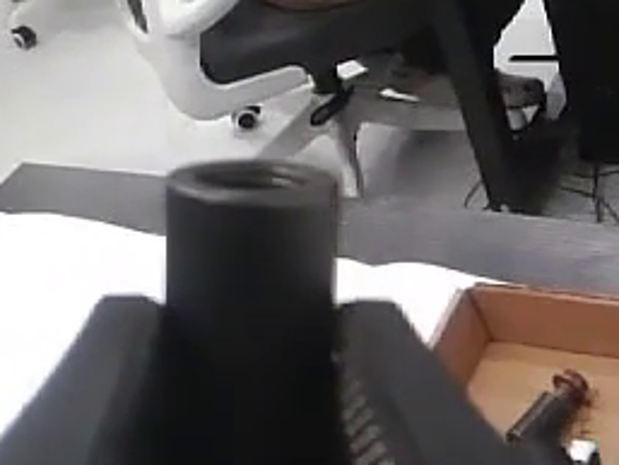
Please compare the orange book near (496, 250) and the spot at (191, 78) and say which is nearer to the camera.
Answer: This photo doesn't show any orange book.
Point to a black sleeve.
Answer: (249, 304)
